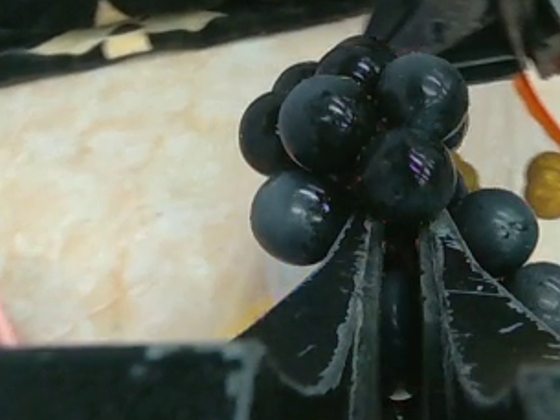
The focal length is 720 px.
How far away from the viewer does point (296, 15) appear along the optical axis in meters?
0.627

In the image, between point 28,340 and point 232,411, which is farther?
point 28,340

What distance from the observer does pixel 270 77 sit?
23.94 inches

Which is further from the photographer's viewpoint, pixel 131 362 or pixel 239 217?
pixel 239 217

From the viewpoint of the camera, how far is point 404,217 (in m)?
0.129

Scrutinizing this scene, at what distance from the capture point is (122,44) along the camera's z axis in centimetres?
62.4

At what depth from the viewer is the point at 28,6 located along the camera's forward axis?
61.8 cm

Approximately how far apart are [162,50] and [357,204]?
53.4 cm

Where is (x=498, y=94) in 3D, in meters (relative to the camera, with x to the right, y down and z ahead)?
(0.181, -0.095, 0.573)

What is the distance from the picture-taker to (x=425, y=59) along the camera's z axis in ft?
0.451

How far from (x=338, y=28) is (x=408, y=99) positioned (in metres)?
0.516

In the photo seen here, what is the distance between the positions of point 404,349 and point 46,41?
0.600m

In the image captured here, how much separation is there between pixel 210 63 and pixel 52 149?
14.3 cm

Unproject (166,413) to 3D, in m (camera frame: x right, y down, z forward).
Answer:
(-0.005, 0.009, 0.035)

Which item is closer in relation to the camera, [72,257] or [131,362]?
[131,362]

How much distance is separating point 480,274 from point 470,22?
12.9 centimetres

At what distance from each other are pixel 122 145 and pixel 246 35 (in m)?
0.145

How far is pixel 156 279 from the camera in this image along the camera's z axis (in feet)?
1.721

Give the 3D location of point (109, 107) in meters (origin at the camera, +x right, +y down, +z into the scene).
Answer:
(-0.138, -0.085, 0.610)

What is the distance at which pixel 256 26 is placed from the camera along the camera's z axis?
0.629 meters

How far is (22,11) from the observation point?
0.625 meters
